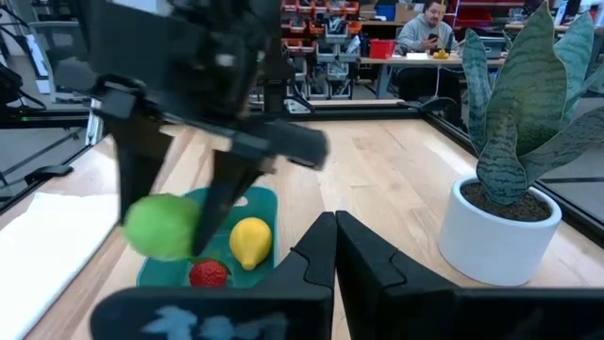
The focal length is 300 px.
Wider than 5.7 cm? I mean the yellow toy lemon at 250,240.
no
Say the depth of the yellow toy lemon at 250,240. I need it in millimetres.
~300 mm
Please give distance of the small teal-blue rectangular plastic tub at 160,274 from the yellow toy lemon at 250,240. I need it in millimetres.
~86 mm
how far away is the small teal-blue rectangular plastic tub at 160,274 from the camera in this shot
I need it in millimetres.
~277 mm
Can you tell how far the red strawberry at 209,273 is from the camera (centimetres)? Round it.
~28 cm
